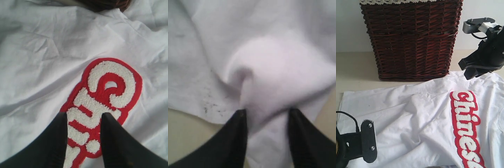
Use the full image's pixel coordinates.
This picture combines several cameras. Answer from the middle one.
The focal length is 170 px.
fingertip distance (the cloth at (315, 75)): 45 millimetres
